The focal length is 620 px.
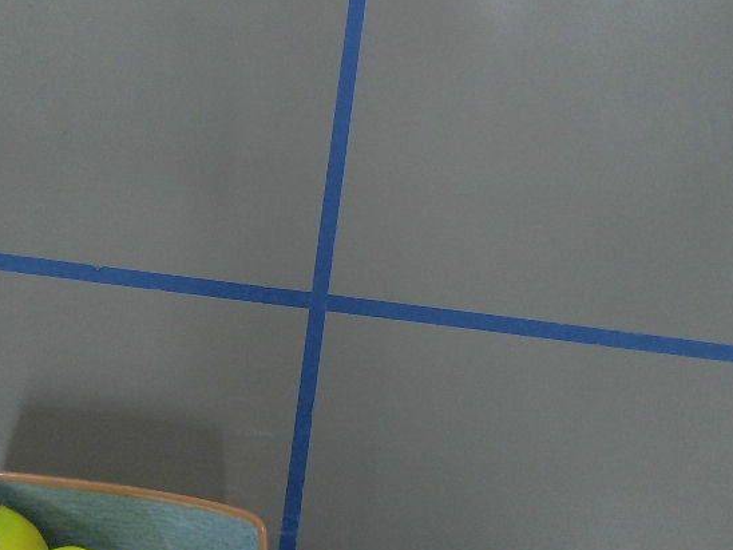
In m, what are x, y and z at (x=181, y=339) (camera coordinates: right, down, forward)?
(-0.111, 0.038, 0.370)

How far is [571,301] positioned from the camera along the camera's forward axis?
377mm

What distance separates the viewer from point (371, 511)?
1.213 feet

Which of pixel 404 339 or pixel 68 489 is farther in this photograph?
pixel 404 339

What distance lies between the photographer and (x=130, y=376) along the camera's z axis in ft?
1.209

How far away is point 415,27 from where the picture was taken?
379 mm

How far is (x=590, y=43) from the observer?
15.02 inches

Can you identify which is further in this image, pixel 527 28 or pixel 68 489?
pixel 527 28

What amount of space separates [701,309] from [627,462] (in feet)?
0.335

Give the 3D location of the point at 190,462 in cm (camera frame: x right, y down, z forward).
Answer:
(-10.5, 11.1, 36.8)

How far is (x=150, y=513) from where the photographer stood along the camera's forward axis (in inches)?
12.35

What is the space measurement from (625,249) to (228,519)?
0.273 meters

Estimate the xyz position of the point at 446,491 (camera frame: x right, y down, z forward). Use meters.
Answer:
(0.047, 0.129, 0.371)

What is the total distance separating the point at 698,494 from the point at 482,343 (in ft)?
0.519

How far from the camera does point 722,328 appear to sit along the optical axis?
1.241 ft

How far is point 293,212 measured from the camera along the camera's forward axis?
1.227ft

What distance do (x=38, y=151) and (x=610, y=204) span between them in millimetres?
348

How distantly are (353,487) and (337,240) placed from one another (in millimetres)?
148

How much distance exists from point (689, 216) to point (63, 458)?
1.323 ft

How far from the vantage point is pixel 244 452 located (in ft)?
1.210
